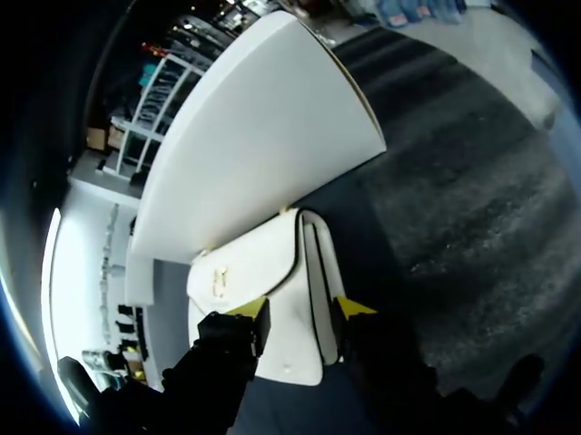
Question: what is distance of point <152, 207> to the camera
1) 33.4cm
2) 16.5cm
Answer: 2

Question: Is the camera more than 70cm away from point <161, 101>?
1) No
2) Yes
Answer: 2

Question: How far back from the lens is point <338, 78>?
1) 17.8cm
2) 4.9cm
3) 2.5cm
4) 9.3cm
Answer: 4

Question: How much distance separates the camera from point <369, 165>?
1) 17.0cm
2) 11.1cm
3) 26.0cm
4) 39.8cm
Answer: 1

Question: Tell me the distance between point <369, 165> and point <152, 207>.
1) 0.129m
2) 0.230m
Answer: 2

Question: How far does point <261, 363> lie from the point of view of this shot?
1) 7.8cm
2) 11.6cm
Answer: 2

